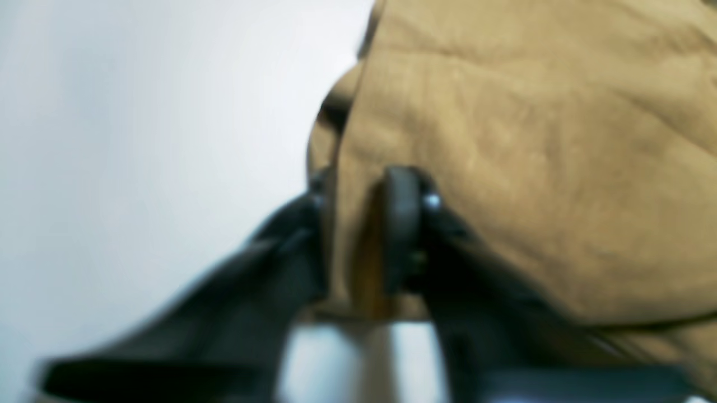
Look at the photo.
### Is the point at column 405, row 360 at less than 200 millimeters from the camera?
Yep

### Tell me how far into the scene the point at column 101, row 278 sits, measured from the camera. In millimeters, please. No need to be exact.
Approximately 118 millimeters

### From the camera, how far is the point at column 173, row 78 in millimeters? No need to be exact.
Approximately 142 millimeters

### Could you check which is nearer to the camera, the point at column 83, row 30 or the point at column 134, row 235?
The point at column 134, row 235

### Is the point at column 50, row 235 less than 190 millimeters from the camera?
Yep

